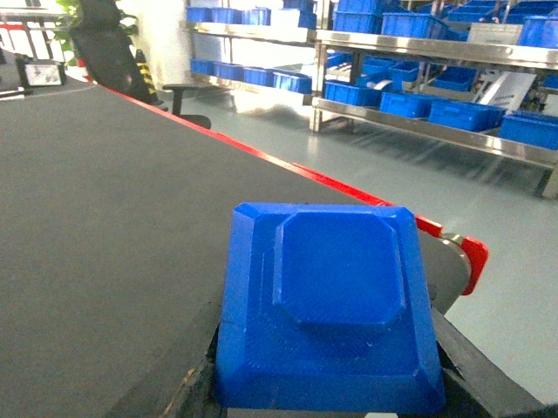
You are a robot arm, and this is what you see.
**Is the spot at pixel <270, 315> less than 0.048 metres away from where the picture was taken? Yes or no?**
no

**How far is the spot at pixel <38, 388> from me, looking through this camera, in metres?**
0.286 metres from the camera.

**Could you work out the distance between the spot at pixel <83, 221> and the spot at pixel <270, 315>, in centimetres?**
Roughly 53.0 centimetres in a straight line.

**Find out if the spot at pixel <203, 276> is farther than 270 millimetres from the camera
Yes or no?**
yes

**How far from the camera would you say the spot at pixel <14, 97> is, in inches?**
That's 43.8 inches.

